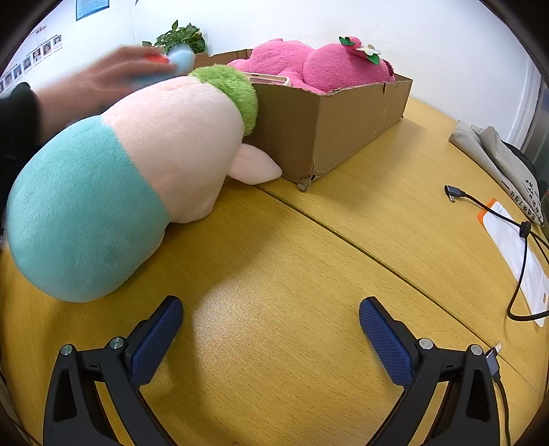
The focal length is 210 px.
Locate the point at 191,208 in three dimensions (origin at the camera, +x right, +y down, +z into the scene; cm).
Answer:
(-4.8, -1.7, 12.0)

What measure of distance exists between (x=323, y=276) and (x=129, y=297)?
0.128 meters

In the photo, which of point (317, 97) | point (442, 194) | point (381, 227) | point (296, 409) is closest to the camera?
point (296, 409)

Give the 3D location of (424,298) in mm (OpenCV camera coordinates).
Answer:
(104, 42, 110)

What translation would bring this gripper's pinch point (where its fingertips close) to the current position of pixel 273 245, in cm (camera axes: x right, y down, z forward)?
(0.1, -3.1, 0.9)

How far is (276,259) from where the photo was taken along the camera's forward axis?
13.1cm

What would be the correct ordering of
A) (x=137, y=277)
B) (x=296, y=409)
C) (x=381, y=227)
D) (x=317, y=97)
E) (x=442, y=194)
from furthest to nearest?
1. (x=442, y=194)
2. (x=381, y=227)
3. (x=137, y=277)
4. (x=317, y=97)
5. (x=296, y=409)

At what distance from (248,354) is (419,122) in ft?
1.638

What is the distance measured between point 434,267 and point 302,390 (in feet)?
0.419

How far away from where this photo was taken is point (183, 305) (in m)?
0.113

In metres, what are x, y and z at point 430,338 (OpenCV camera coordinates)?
(0.101, 0.065, 0.094)

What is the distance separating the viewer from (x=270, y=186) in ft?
0.562

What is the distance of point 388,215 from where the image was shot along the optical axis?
0.153m

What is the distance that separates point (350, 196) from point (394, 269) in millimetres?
71

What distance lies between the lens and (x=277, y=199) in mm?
163

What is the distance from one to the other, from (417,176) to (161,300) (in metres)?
0.268

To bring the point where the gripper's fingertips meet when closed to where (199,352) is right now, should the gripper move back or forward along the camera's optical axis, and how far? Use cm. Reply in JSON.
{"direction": "back", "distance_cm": 3.2}

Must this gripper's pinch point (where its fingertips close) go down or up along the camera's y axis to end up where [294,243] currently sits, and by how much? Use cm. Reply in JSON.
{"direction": "up", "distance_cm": 3.2}

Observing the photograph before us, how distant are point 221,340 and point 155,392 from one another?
0.054m

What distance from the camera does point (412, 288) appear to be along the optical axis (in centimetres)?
11.5

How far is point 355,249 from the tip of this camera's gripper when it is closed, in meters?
0.063

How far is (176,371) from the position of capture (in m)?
0.089

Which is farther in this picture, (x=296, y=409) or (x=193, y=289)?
(x=193, y=289)

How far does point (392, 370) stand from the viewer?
6.5cm

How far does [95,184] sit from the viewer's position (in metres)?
0.063

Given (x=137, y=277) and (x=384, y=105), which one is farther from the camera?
(x=384, y=105)

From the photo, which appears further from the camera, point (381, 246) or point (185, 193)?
point (381, 246)
